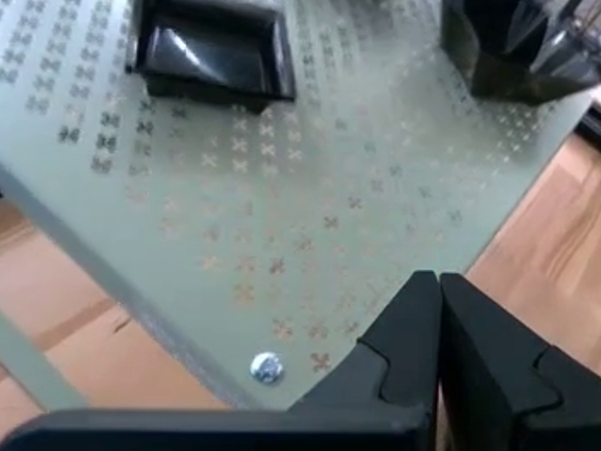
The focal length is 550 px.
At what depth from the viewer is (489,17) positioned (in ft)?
1.07

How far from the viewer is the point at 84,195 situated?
0.18 m

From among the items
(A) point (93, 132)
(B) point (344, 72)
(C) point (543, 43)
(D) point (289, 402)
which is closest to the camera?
(D) point (289, 402)

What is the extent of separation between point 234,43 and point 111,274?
116mm

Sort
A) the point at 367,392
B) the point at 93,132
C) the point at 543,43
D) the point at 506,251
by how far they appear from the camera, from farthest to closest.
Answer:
the point at 506,251
the point at 543,43
the point at 93,132
the point at 367,392

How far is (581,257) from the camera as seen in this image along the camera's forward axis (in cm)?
47.0

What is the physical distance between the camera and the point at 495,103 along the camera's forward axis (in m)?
0.29

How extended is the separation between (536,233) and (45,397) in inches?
15.21

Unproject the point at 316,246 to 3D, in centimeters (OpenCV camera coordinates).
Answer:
(0.6, 0.7, 19.4)

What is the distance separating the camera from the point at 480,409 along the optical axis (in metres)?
0.07

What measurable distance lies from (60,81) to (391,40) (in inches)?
6.73

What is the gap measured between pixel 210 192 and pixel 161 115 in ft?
0.13

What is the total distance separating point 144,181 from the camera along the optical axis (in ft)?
0.62

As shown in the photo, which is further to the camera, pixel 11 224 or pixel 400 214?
pixel 11 224

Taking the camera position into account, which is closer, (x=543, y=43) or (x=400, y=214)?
(x=400, y=214)

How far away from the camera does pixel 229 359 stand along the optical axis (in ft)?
0.52

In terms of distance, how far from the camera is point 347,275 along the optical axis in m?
0.19

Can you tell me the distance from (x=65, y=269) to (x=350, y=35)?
0.20 m

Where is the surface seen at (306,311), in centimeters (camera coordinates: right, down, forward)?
(0.3, 2.7, 17.6)

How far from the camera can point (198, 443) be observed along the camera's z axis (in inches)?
1.44

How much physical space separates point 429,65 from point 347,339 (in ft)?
0.60

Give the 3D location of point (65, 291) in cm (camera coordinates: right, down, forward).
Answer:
(-12.3, 3.5, 32.3)

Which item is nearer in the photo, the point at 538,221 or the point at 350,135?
the point at 350,135
